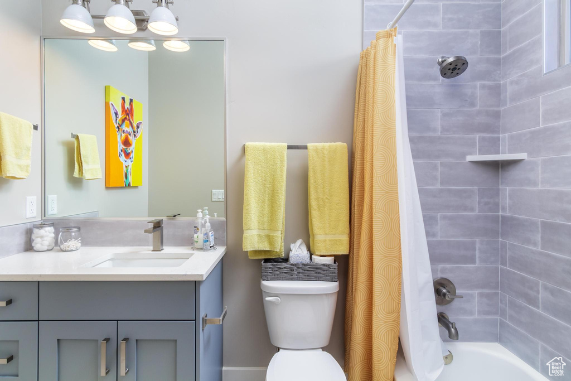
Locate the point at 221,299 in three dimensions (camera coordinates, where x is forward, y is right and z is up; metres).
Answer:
(1.62, -0.34, -0.59)

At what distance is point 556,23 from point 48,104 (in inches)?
99.6

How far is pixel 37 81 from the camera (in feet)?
5.23

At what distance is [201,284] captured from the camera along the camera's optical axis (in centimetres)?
118

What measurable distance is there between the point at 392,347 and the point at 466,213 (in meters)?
0.84

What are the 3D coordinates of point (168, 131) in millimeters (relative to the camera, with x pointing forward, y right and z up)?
(1626, -635, 317)

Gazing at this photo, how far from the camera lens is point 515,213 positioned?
1.53 meters

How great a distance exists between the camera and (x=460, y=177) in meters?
1.65

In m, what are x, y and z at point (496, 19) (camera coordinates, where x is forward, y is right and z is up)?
(1.64, 1.15, 0.93)

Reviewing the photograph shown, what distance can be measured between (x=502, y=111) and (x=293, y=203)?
1242mm

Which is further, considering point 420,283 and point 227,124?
point 227,124

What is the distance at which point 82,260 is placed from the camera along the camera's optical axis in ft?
4.42

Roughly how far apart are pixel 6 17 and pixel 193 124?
3.11 ft

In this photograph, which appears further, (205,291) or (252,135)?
(252,135)

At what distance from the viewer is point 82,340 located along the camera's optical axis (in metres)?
1.15

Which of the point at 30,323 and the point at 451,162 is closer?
the point at 30,323

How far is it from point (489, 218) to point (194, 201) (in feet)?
5.30

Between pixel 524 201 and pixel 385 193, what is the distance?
2.47 feet

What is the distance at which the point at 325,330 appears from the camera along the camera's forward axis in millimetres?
1468

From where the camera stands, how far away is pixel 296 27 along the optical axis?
5.41ft

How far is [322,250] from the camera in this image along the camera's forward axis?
154cm
